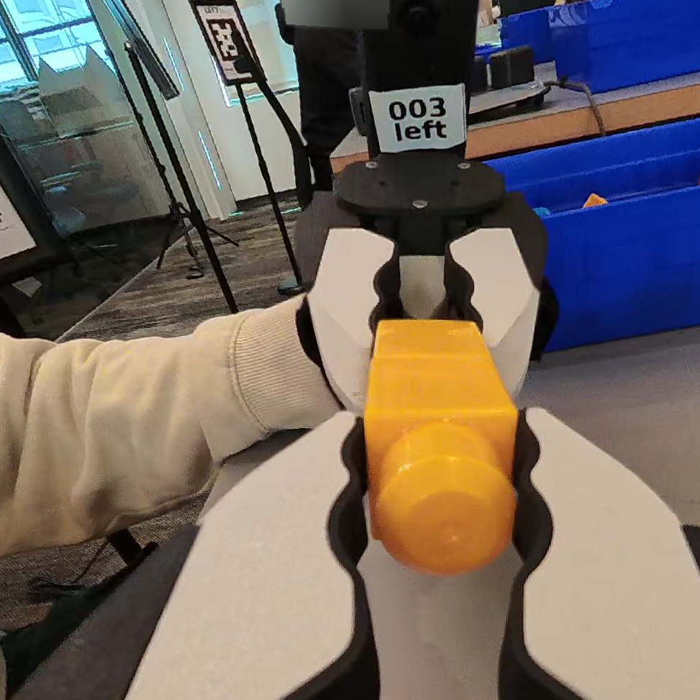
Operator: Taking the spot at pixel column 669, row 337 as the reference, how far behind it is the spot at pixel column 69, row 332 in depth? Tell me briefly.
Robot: 3.093 meters farther.
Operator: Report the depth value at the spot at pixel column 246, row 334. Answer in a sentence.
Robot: It's 0.381 meters away.
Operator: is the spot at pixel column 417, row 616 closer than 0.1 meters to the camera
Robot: no
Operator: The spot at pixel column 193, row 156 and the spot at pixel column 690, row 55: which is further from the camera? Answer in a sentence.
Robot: I'd go with the spot at pixel column 193, row 156.
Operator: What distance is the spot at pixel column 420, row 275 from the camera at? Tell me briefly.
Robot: Looks like 0.260 meters.
